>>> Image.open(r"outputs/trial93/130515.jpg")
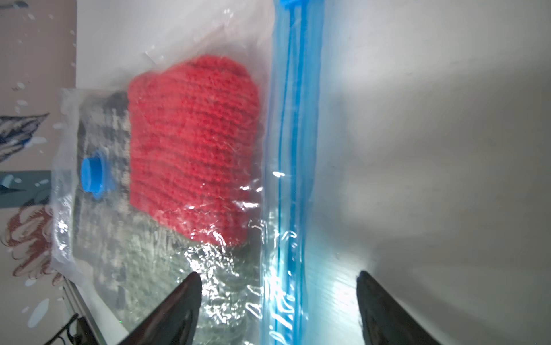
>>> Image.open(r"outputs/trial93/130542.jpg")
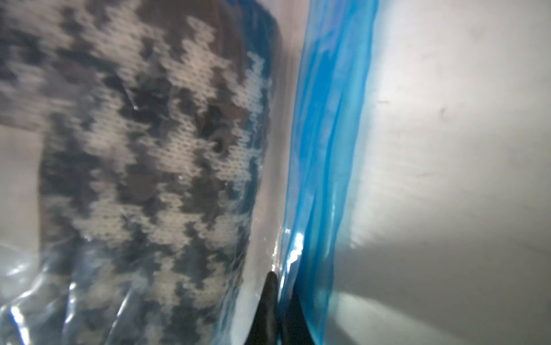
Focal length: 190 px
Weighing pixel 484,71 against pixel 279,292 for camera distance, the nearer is pixel 484,71.
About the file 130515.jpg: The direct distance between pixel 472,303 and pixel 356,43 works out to 125 mm.
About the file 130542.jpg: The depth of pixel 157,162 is 64 mm.
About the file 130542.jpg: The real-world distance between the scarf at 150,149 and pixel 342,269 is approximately 81 mm.
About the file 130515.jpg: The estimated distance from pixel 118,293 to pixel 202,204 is 151 mm.
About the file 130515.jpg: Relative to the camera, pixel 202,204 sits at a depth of 113 mm.
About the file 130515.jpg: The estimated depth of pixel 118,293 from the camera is 180 mm.
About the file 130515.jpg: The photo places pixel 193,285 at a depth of 85 mm.
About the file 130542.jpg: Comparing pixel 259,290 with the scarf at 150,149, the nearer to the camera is the scarf at 150,149.
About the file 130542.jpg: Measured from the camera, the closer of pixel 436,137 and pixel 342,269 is pixel 436,137.
